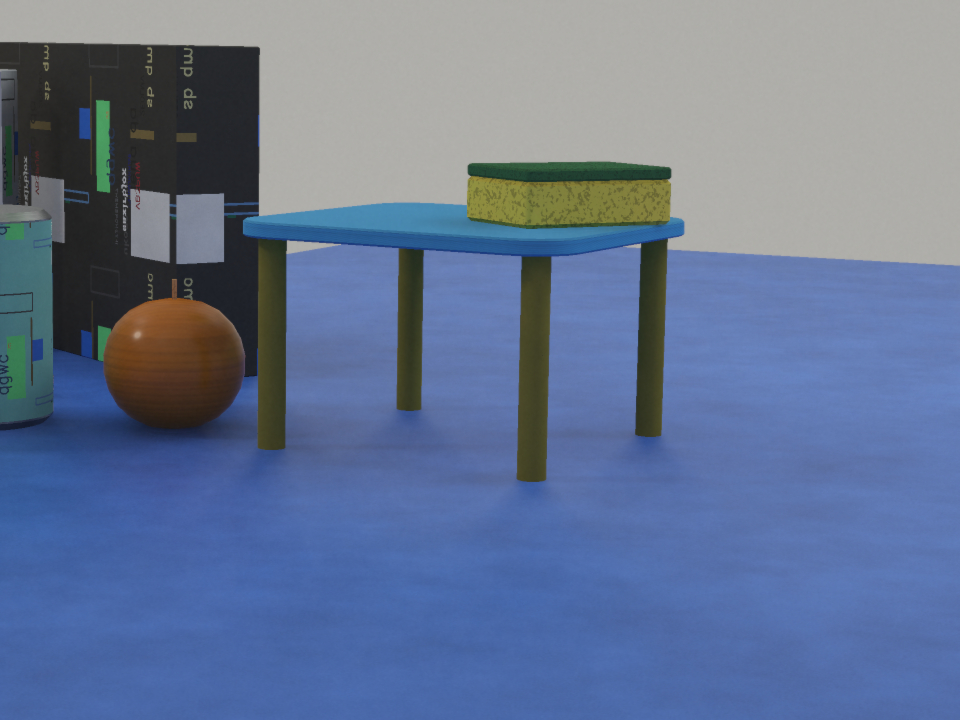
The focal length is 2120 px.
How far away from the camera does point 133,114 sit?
4.108ft

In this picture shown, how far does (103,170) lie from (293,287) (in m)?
0.461

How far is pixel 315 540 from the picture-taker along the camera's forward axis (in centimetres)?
84.5

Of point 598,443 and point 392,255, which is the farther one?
point 392,255

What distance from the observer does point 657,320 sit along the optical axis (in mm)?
1080

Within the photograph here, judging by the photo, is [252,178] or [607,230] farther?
[252,178]

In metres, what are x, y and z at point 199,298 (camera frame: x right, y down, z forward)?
(-0.164, -0.036, 1.234)

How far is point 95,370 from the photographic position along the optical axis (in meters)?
1.275

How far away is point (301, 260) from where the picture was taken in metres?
1.964

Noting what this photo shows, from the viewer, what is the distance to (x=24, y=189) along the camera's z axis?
4.531 ft

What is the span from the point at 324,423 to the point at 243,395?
0.328 ft

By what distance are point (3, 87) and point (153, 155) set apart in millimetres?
142

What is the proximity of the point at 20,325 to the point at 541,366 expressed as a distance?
0.920 ft

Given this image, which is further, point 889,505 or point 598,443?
point 598,443

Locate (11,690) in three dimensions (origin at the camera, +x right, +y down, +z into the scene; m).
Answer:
(-0.142, 0.100, 0.641)

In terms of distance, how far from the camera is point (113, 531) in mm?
853

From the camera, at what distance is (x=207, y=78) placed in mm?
1219
